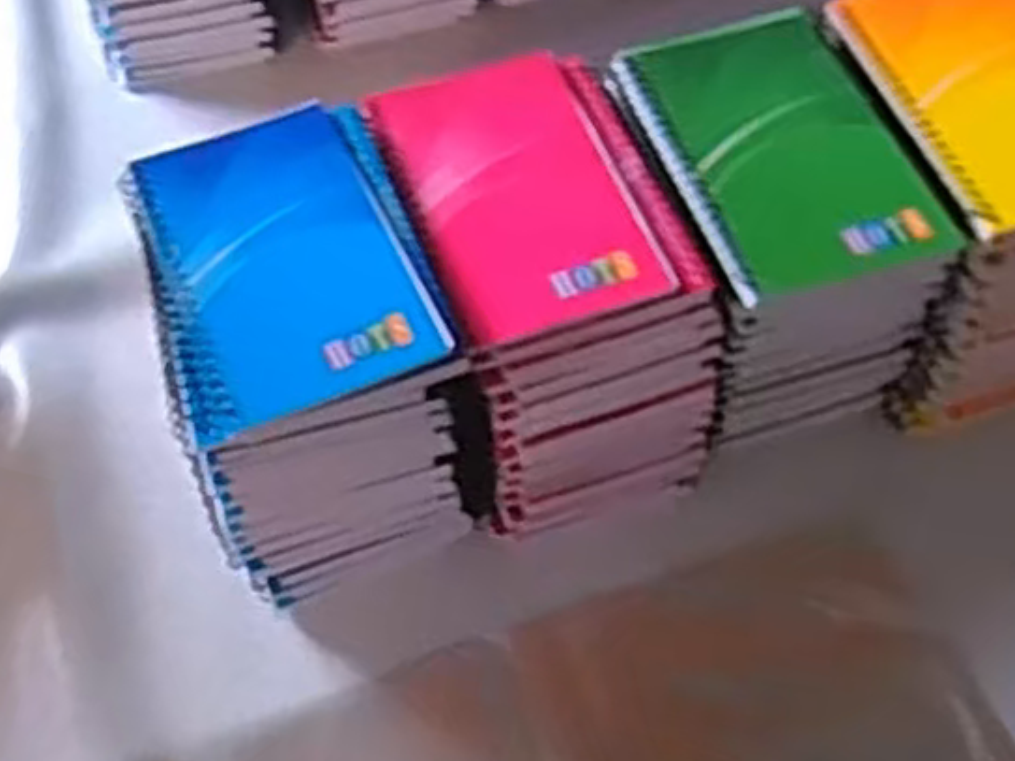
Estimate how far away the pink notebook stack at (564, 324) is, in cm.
54.7
